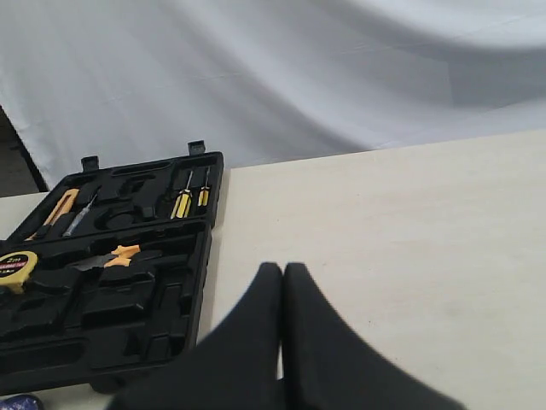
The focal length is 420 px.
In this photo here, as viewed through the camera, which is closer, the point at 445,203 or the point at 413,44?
the point at 445,203

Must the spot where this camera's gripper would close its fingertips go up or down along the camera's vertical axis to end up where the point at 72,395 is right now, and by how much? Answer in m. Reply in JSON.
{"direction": "down", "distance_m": 0.137}

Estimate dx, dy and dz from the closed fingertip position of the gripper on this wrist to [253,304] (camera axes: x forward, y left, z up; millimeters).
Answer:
(-30, 6, 9)

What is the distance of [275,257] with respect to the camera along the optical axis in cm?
47.3

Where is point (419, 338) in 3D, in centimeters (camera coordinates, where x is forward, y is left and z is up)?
(35.0, -12.1, -12.4)

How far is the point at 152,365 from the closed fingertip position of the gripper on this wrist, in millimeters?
267

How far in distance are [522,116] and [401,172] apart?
0.575 meters

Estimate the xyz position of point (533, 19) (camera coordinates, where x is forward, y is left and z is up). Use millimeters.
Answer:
(897, -552, 358)

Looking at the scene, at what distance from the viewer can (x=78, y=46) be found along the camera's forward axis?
1089 millimetres

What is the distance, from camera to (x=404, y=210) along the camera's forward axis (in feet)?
1.698

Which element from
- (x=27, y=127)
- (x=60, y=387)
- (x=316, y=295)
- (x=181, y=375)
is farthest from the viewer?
(x=27, y=127)

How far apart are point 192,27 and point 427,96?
584mm

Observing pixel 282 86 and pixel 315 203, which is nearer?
pixel 315 203

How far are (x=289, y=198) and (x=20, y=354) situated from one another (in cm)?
35.2

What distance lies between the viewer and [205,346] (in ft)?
0.239

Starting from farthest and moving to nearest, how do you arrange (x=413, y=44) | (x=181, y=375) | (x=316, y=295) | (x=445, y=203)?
(x=413, y=44)
(x=445, y=203)
(x=316, y=295)
(x=181, y=375)

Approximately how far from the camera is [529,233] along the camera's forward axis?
0.443 meters

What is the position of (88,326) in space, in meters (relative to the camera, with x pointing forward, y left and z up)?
(0.407, 0.177, -0.133)

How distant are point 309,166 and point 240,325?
1.945ft

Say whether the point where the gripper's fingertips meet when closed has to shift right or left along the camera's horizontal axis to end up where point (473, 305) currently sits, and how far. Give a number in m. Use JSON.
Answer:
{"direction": "right", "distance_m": 0.174}

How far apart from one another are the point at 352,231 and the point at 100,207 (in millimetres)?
367

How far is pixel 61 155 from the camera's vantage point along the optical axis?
4.082ft

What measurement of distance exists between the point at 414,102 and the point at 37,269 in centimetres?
85.7

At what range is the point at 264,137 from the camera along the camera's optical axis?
112.2 cm

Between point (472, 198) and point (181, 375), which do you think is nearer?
point (181, 375)

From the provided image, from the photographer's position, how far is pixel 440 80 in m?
0.979

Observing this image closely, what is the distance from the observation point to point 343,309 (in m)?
0.391
